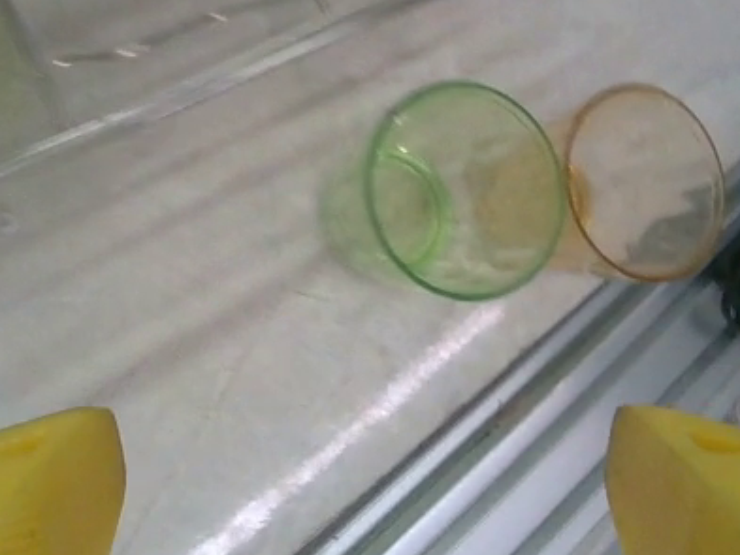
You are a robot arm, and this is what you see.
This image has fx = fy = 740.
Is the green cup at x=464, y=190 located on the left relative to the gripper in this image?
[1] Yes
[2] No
2
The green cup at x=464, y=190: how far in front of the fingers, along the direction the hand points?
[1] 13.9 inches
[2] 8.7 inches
2
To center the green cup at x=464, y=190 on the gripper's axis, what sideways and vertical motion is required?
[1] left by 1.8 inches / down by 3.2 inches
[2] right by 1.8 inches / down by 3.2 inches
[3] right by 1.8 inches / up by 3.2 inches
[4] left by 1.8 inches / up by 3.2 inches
2
